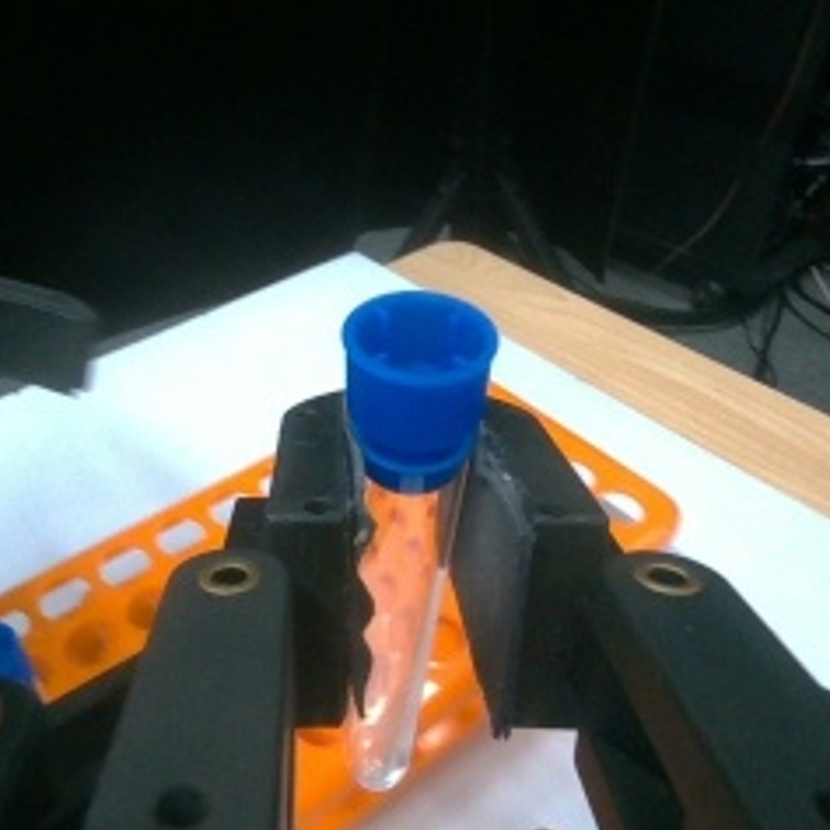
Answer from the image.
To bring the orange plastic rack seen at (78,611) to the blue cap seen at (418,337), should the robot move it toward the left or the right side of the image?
right
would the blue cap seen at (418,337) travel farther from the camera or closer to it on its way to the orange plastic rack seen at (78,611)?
farther
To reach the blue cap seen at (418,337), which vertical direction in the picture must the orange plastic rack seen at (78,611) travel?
up
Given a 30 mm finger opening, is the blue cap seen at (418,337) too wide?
no
